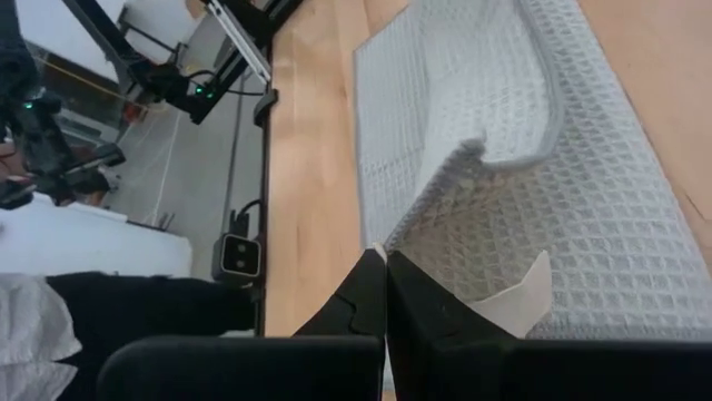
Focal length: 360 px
Please tell me the depth of the small white tag near 523,292 as seen from the camera.
roughly 0.6 ft
Please tell me the depth of point 89,238 as seen from the camera.
roughly 7.7 ft
Please tell me the depth of point 171,209 as seen from the camera.
roughly 10.3 ft
Please tell me the depth of point 669,311 as seen from the camera.
roughly 0.5 ft
Please tell me the depth of point 649,324 as seen from the camera.
roughly 0.5 ft
Please tell me the depth of point 164,42 as seen from the camera.
roughly 16.0 ft
